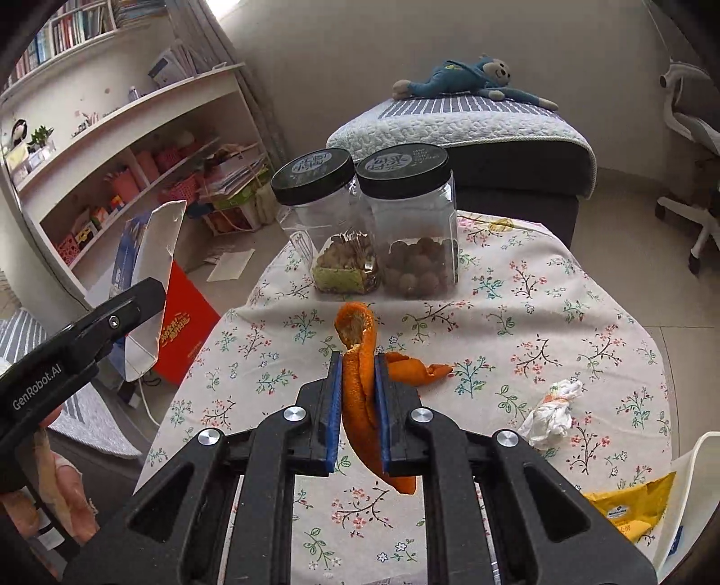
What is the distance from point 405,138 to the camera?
468mm

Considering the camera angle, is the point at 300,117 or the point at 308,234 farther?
the point at 300,117

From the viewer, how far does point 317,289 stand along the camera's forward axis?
37.9cm

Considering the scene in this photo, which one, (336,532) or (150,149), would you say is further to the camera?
(150,149)

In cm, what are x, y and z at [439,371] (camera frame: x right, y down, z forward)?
(7.2, 7.0, 23.9)

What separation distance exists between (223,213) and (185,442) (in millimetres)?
1103

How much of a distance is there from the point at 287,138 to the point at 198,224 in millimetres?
616

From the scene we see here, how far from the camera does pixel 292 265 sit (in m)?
0.428

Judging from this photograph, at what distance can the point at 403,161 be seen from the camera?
0.239m

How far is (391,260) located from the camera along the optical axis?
0.293 metres

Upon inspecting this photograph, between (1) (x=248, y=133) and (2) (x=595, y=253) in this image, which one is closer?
(2) (x=595, y=253)

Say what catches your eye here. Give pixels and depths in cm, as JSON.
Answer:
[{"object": "floral table", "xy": [540, 315], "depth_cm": 24.9}]

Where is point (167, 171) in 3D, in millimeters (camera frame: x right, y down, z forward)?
(-802, -508, 865)

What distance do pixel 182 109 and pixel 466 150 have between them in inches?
36.24

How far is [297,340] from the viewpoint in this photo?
32.8 cm

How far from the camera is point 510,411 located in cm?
20.5

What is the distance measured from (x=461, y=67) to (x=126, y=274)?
0.854 m

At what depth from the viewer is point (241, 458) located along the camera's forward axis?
6.3 cm
